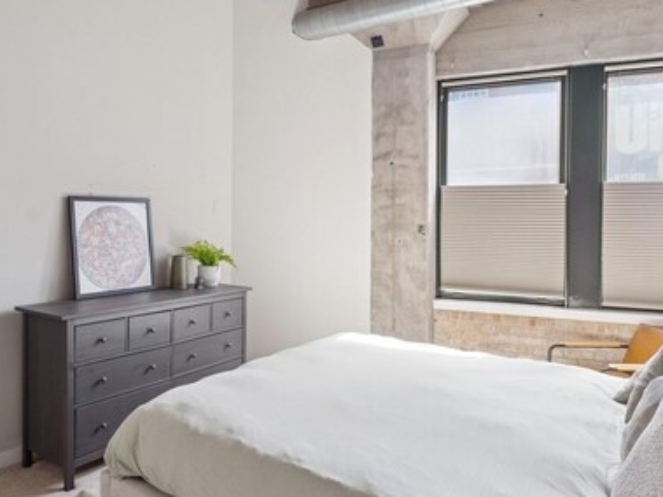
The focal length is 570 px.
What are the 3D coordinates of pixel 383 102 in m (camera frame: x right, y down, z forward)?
(0.41, -1.20, 4.76)

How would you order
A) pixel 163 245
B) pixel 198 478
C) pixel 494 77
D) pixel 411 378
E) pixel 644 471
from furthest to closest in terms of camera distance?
pixel 494 77, pixel 163 245, pixel 411 378, pixel 198 478, pixel 644 471

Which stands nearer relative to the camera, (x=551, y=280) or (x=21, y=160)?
(x=21, y=160)

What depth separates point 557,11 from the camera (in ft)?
15.2

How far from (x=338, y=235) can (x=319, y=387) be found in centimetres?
255

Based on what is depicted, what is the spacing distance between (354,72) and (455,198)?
53.9 inches

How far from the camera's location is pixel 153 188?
402 cm

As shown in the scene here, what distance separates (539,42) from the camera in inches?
184

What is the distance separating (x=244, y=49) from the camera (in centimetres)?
484

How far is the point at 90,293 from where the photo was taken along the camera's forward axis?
3.43 m

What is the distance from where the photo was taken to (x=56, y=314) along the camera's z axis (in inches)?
111

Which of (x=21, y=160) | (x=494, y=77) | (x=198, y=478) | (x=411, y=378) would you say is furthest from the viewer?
(x=494, y=77)

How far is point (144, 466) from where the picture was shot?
2051 millimetres

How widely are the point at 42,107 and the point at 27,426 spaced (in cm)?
188

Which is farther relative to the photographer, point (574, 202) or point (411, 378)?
point (574, 202)

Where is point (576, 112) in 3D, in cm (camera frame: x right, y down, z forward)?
(185, -105, 470)

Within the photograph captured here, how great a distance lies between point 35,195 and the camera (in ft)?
10.4

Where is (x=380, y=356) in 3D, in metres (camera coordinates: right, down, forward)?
(0.24, 0.55, 2.97)

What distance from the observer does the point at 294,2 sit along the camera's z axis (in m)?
4.81

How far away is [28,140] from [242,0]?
2.44 meters

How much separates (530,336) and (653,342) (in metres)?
0.99

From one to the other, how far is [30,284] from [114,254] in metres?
0.60

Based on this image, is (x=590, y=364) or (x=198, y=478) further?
(x=590, y=364)
